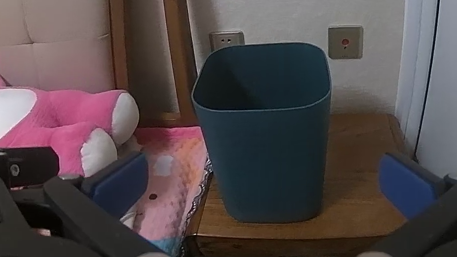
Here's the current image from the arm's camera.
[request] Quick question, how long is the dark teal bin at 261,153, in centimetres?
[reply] 34.5 centimetres.
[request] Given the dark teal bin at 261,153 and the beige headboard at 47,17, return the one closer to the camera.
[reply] The dark teal bin.
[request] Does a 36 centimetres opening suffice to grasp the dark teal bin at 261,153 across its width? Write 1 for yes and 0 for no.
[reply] 1
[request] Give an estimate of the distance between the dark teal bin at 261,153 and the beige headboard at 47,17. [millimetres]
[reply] 613 millimetres.
